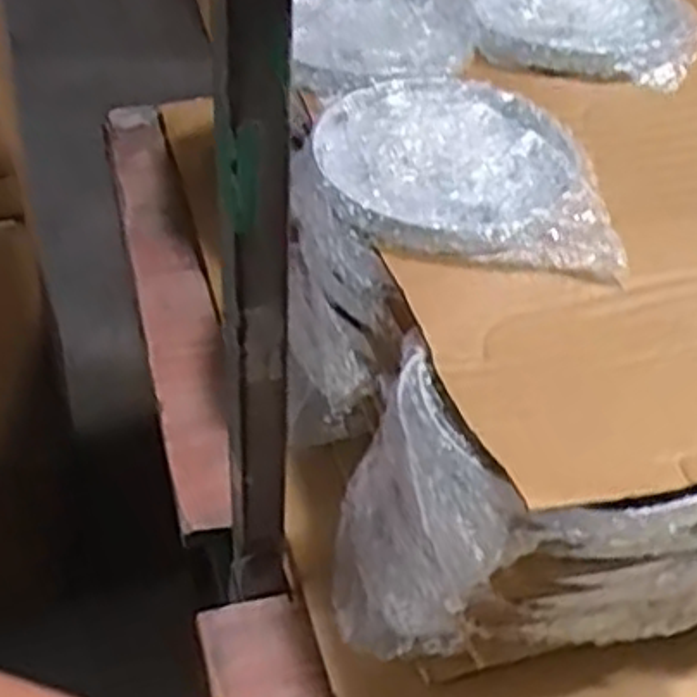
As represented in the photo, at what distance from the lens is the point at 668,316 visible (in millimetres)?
457

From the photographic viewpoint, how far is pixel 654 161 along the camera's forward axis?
54.9cm

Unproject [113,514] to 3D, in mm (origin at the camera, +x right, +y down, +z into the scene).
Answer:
(-269, 190, 1157)

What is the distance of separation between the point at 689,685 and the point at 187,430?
0.954 ft

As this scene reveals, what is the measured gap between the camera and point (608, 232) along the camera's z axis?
1.556 feet

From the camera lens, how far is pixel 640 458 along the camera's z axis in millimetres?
393

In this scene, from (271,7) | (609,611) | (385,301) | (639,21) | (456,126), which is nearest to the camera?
(271,7)

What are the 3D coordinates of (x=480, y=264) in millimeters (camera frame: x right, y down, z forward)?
(62, -39, 472)

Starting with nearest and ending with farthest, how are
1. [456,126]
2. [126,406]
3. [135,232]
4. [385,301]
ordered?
[385,301], [456,126], [135,232], [126,406]

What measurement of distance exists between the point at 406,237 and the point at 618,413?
126mm

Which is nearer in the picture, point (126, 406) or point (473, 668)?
point (473, 668)

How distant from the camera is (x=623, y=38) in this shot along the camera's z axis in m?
0.596

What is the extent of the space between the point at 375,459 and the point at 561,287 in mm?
121

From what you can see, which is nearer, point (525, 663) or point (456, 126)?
point (525, 663)

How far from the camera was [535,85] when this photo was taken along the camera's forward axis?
0.584 m

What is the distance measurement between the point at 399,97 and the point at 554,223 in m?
0.127

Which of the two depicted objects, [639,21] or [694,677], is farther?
[639,21]

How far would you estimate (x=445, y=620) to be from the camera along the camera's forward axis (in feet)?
1.450

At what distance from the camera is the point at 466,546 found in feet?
1.277

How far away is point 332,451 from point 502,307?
0.453ft

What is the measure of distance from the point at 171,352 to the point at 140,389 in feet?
2.196

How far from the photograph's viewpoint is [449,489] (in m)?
0.393

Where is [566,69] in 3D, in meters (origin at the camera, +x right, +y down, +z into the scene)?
(0.128, -0.163, 0.583)
